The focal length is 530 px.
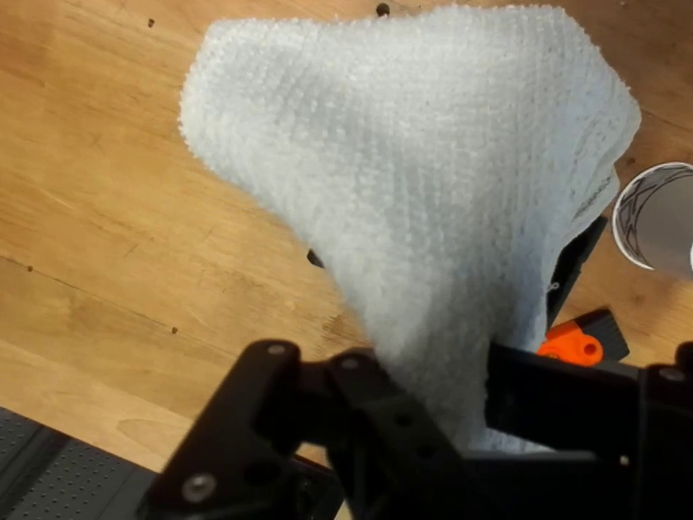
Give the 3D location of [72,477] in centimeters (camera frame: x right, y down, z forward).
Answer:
(-58.1, 46.3, 113.0)

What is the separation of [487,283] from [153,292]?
369mm

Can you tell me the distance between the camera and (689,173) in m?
0.347

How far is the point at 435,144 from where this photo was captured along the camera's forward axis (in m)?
0.147

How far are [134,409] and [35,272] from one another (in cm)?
14.8

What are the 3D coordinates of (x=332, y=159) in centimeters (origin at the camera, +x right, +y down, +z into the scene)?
(-0.4, -2.7, 14.4)

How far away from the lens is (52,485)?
3.593 feet

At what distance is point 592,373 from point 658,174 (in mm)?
301

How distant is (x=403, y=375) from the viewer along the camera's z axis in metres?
0.130

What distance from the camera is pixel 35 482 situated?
1080 mm

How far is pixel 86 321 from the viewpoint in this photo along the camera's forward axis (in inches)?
18.36

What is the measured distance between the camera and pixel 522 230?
0.143 m

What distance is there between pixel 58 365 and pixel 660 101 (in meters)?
0.531

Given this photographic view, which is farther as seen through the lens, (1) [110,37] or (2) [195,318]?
(2) [195,318]

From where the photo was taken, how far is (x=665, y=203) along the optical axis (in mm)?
332

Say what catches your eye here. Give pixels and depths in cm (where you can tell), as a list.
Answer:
- towel (424, 180): 14.3 cm
- box (572, 271)

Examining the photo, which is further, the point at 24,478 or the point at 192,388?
the point at 24,478

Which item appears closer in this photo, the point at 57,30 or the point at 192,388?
the point at 57,30
